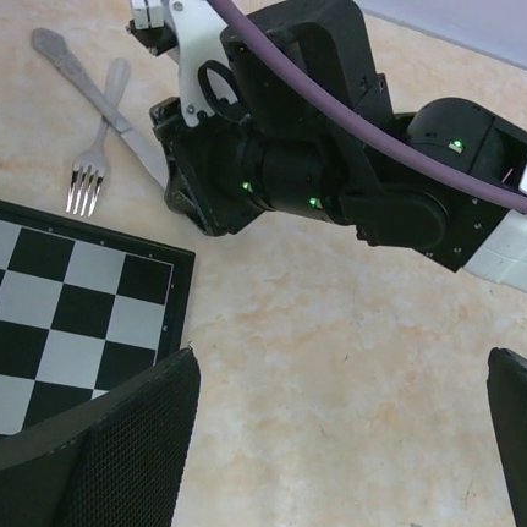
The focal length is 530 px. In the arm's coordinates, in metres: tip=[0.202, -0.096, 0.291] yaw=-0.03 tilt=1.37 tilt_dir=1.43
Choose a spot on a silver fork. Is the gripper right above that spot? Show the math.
Silver fork: pixel (92, 164)
Going straight down, the gripper lands at: (154, 482)
Offset right in the image ≈ -0.091 m
Offset up in the image ≈ 0.241 m
Image right, in the arm's axes = (cos(yaw), sin(yaw)) = (cos(-0.03), sin(-0.03)) = (1.000, -0.030)
Image up, in the arm's axes = (-sin(yaw), cos(yaw)) = (0.030, 1.000)
Move = offset right × image right + offset up × image up = -0.091 × (1.000, -0.030) + 0.241 × (0.030, 1.000) = (-0.084, 0.244) m
Target = tip + move = (0.202, -0.096) + (-0.084, 0.244) = (0.118, 0.148) m
Distance to move = √((-0.084)² + 0.244²) = 0.258 m
Lined up (within 0.02 m)? 0.258 ≥ 0.02, so no
